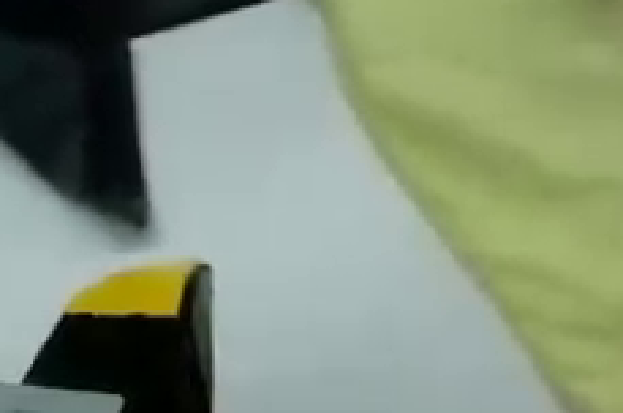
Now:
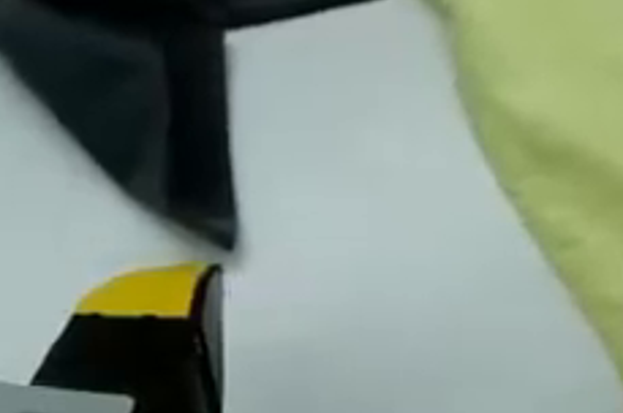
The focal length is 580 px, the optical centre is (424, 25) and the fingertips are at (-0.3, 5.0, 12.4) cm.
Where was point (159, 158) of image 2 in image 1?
[77, 155]
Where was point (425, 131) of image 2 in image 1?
[316, 121]
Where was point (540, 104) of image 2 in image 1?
[421, 89]
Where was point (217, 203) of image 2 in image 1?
[130, 189]
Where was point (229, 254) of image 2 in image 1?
[143, 232]
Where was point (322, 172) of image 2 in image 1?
[222, 159]
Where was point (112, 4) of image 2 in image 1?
[31, 21]
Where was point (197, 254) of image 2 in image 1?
[114, 236]
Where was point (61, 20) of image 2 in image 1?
out of view
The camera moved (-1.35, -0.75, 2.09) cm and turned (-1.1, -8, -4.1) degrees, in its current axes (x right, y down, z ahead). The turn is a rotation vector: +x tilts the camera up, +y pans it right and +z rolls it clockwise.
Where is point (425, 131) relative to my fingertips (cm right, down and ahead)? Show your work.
Same point in image 1: (316, 121)
Lens distortion: too large to triangulate
Depth ≈ 19.3 cm
Right of the camera = (x − centre x) × depth ÷ focal length = (425 − 424) × 19.3 ÷ 580 = 0.0 cm
Down from the camera = (y − centre y) × depth ÷ focal length = (131 − 25) × 19.3 ÷ 580 = 3.5 cm
From the fingertips = (right, down, depth) − fingertips = (0.0, 3.5, 19.3) − (-0.3, 5.0, 12.4) = (0.3, -1.5, 6.9) cm
If I closed now, would that point be between the fingertips? no
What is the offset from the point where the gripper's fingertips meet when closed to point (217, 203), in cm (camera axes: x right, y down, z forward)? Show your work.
Same point in image 1: (130, 189)
Lens distortion: too large to triangulate
Depth ≈ 15.8 cm
Right of the camera ≈ -6.1 cm
Down from the camera ≈ 5.3 cm
From the fingertips = (right, down, depth) − fingertips = (-6.1, 5.3, 15.8) − (-0.3, 5.0, 12.4) = (-5.8, 0.3, 3.4) cm
If I closed now, would that point be between the fingertips? no
